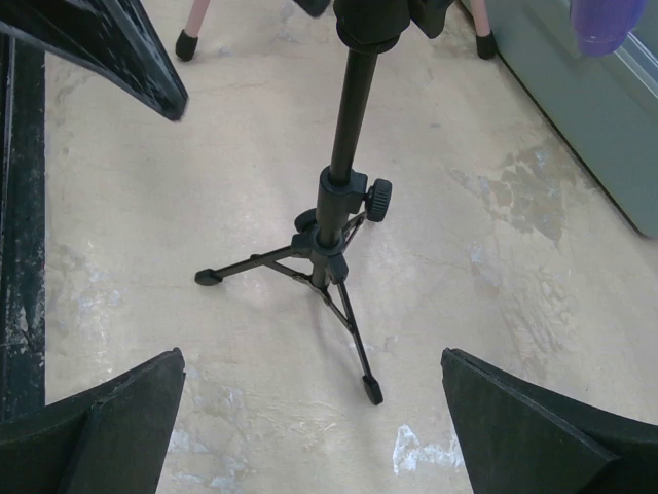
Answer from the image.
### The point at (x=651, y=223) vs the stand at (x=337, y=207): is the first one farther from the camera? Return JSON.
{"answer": true}

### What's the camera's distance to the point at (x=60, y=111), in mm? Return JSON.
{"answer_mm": 424}

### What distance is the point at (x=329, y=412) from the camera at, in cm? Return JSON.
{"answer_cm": 32.7}

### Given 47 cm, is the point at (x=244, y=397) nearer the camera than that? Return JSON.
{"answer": true}

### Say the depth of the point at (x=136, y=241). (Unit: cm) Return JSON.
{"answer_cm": 37.2}

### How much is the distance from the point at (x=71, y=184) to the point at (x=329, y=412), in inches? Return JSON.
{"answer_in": 11.7}

